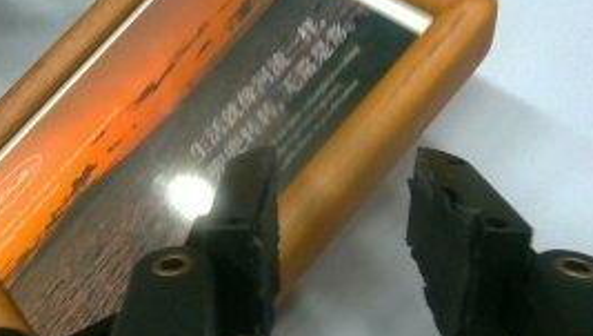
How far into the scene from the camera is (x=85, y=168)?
0.154 meters

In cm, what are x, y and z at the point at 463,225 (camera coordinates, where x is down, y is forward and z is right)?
(0.9, 7.5, 2.6)

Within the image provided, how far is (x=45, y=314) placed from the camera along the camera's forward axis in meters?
0.138

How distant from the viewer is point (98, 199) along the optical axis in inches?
5.82

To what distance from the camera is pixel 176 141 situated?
147mm

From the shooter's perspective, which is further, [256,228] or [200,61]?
[200,61]

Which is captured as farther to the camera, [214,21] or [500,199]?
[214,21]

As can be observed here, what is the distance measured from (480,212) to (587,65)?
0.514ft

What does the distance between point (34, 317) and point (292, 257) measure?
0.258 ft

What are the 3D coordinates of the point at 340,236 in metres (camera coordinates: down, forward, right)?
(0.023, 0.164, 0.015)

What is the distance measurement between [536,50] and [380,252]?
0.374 ft

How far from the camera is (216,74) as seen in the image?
0.152 metres

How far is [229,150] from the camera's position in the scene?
5.55 inches

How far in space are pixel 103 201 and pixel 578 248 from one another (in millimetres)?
150

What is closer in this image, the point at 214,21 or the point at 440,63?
the point at 440,63

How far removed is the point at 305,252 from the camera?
127mm

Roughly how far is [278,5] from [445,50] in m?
0.056

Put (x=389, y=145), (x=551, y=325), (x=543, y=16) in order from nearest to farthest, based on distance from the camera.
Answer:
(x=551, y=325)
(x=389, y=145)
(x=543, y=16)

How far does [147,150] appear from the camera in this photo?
0.490 ft

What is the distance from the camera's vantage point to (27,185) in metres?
0.158

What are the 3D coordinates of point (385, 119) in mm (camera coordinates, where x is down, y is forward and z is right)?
(-13, 128, 23)

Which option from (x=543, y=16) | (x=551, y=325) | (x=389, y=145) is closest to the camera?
(x=551, y=325)

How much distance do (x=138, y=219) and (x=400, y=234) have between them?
0.276 feet
